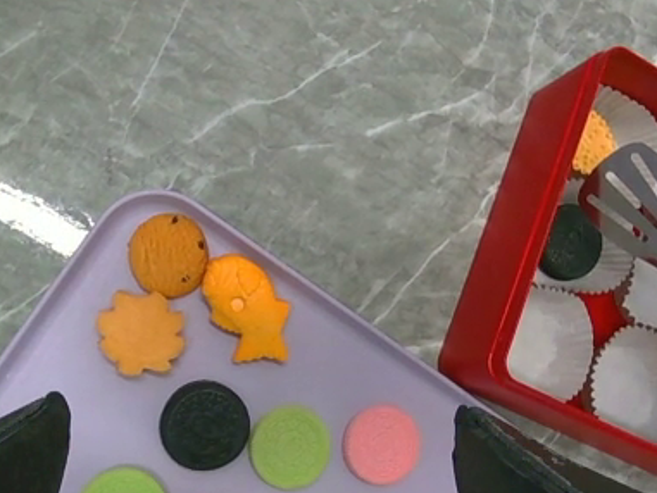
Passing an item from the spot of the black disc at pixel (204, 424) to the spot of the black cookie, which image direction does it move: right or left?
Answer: right
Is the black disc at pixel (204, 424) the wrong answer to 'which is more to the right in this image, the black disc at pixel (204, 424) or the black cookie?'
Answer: yes
